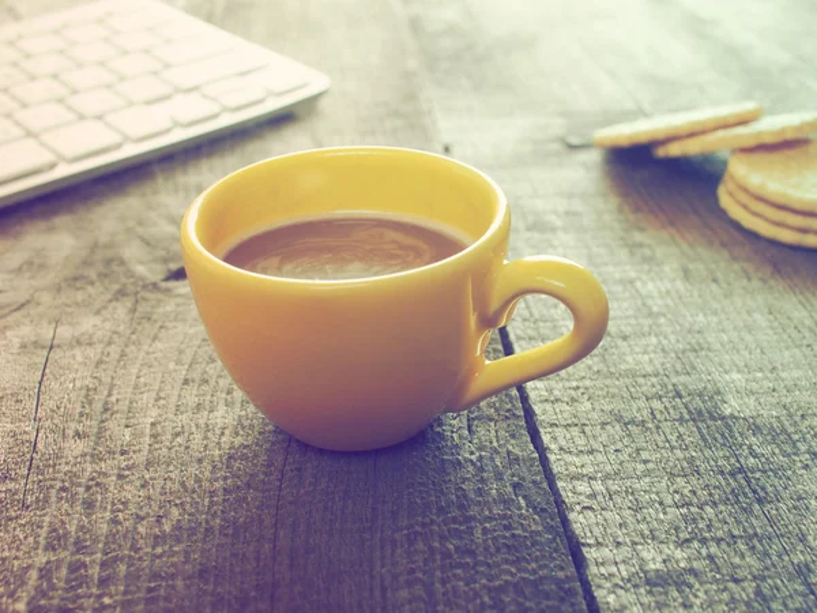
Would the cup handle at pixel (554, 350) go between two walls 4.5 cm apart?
yes
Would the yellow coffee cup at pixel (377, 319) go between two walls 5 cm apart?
no
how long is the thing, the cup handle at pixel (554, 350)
4.8 cm
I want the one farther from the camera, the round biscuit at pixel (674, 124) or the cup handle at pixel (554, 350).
the round biscuit
